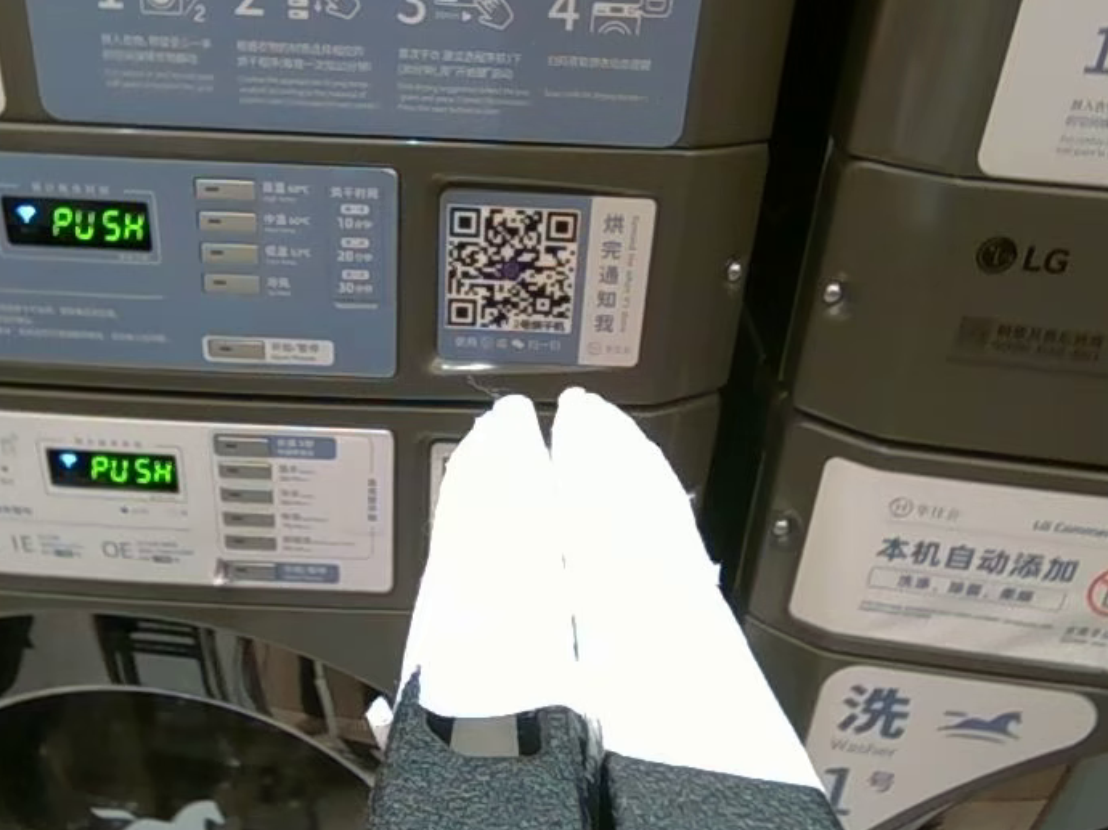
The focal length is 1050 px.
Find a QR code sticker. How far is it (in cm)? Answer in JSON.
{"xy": [511, 246], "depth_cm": 49.0}
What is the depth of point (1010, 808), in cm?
62.6
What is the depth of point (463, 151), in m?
0.464
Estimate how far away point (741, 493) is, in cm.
60.0
